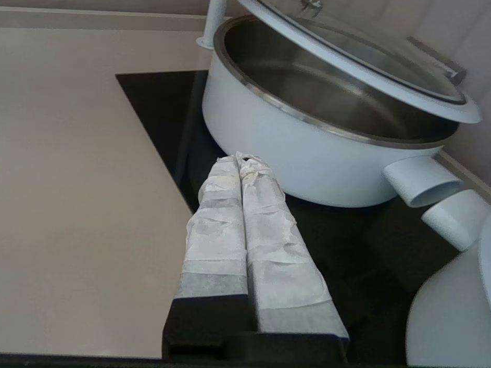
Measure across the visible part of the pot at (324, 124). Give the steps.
Actual span ≈ 28.9 cm
Endpoints: (207, 81), (449, 171)
Span in pixels = √((449 - 207)² + (171 - 81)²) = 258 px
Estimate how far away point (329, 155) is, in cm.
34.8
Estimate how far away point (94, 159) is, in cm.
38.5
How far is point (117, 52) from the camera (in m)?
0.572
